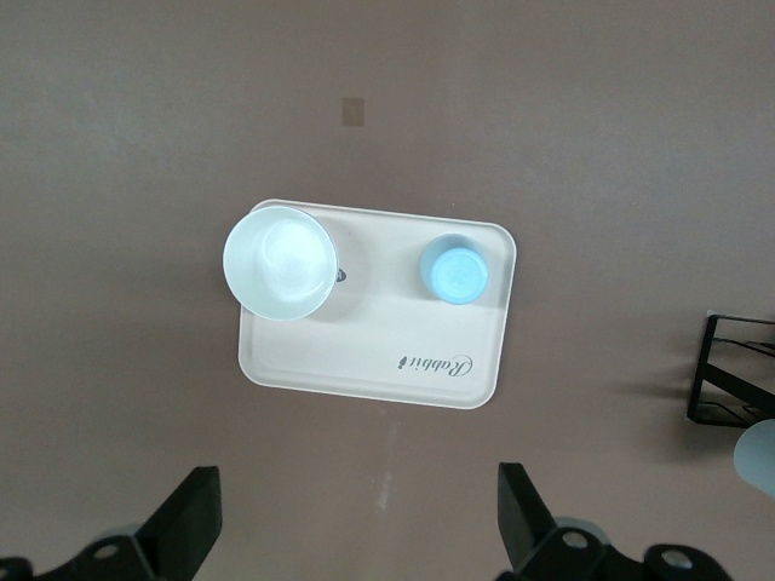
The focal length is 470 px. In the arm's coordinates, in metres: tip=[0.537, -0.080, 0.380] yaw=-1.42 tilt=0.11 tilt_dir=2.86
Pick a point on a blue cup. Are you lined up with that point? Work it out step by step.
Blue cup: pixel (453, 266)
Going straight down, the gripper lands at: (398, 285)
Offset right in the picture ≈ 0.057 m
Offset up in the picture ≈ 0.033 m
Picture right, in the arm's axes = (cos(yaw), sin(yaw)) = (cos(-1.42), sin(-1.42)) = (0.150, -0.989)
Picture up, in the arm's axes = (-sin(yaw), cos(yaw)) = (0.989, 0.150)
Move = offset right × picture right + offset up × picture up = 0.057 × (0.150, -0.989) + 0.033 × (0.989, 0.150) = (0.041, -0.051) m
New position = tip + move = (0.537, -0.080) + (0.041, -0.051) = (0.578, -0.131) m
Length of the move = √(0.041² + (-0.051)²) = 0.065 m
Lined up (within 0.02 m)? 0.065 ≥ 0.02, so no
